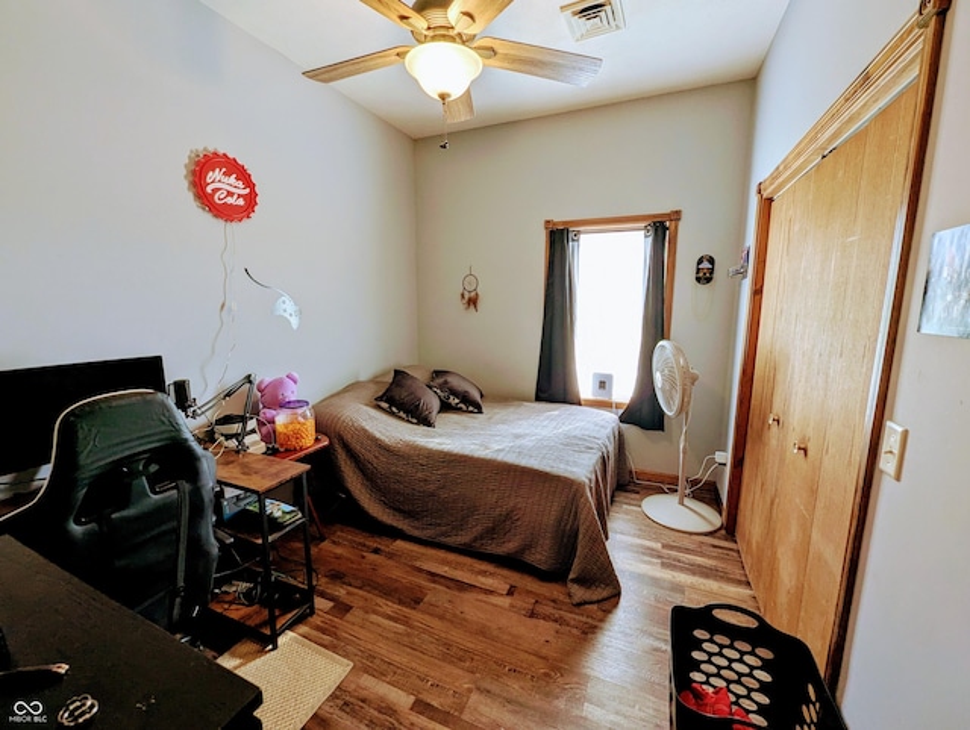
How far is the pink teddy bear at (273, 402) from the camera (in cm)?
228.3
